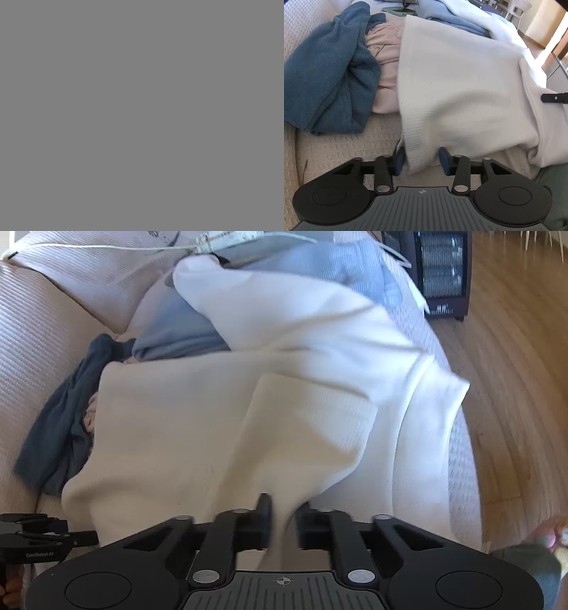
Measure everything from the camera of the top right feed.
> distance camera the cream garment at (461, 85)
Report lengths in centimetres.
16.6 cm
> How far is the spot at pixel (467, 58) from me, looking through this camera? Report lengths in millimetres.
189 mm
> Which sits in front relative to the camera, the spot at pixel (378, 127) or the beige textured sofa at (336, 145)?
the beige textured sofa at (336, 145)
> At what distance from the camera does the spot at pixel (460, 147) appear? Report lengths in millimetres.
144 mm
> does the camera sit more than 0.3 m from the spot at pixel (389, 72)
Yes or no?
no
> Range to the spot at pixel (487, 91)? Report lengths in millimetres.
174 mm
